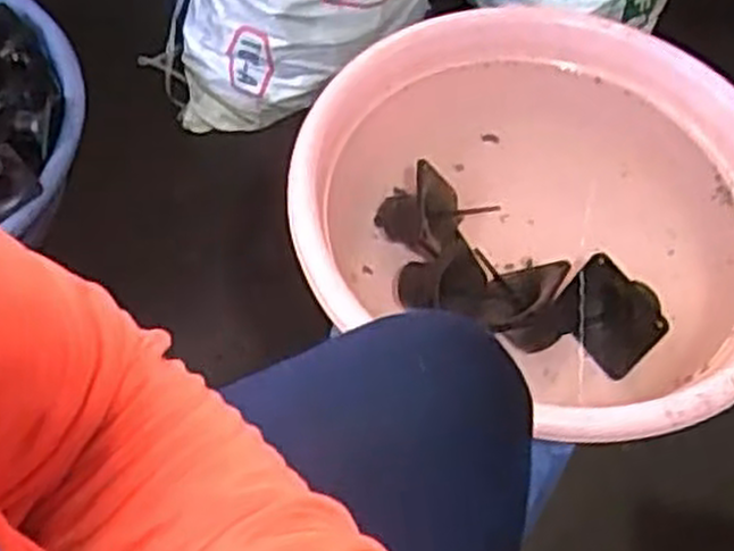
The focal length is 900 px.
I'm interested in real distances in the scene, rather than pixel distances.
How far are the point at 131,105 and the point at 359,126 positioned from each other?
898 millimetres

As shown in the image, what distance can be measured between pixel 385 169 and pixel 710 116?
0.303m

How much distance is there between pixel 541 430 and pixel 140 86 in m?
1.186

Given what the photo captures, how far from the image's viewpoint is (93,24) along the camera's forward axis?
1.604 meters

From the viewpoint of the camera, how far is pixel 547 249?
890 millimetres

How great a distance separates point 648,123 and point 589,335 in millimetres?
229

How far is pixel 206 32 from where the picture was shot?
1394 millimetres

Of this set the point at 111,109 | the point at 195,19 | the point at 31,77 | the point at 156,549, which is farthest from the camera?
the point at 111,109

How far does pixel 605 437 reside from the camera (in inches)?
25.80

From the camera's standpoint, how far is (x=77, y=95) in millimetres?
1239

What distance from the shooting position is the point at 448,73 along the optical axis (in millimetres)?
893

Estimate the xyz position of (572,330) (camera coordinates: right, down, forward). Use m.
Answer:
(0.180, 0.048, 0.797)

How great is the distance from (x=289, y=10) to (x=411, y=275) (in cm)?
65.8

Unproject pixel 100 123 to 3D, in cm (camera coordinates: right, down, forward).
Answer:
(-48.5, -27.7, 161.4)

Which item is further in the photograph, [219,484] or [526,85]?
[526,85]

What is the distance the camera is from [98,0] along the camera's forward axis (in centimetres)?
158.4

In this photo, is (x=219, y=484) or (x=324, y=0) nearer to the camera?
(x=219, y=484)

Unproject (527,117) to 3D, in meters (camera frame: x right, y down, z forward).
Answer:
(0.162, -0.160, 0.913)

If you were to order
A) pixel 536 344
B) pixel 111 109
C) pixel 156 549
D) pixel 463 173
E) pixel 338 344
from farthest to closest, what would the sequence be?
pixel 111 109
pixel 463 173
pixel 536 344
pixel 338 344
pixel 156 549

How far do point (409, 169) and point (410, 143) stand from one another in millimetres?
28

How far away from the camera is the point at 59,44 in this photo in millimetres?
1276

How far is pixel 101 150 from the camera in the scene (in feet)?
5.397

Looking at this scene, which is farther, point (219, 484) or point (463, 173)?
point (463, 173)
